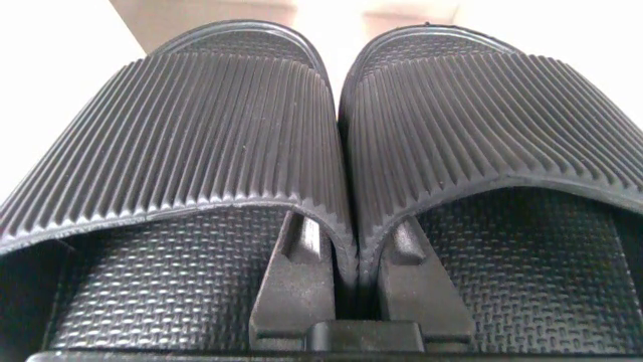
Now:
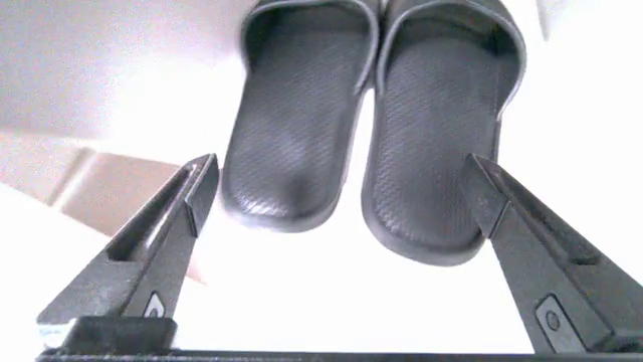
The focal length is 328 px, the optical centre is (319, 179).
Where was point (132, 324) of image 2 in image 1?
on the gripper
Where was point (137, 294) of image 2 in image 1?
on the gripper
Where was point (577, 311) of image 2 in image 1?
on the gripper
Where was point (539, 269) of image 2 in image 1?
on the gripper
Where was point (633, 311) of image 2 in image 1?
on the gripper
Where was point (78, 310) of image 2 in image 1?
on the gripper
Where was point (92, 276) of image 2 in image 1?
on the gripper
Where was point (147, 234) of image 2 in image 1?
on the gripper
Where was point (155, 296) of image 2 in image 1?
on the gripper
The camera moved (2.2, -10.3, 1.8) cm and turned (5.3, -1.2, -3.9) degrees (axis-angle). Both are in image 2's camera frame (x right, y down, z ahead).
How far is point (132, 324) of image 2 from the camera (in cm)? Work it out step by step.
Same point in image 1: it moves with the camera, so can't triangulate
Depth by eye ≈ 6.2 cm
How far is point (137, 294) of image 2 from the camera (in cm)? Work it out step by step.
Same point in image 1: it moves with the camera, so can't triangulate
Depth by eye ≈ 7.1 cm
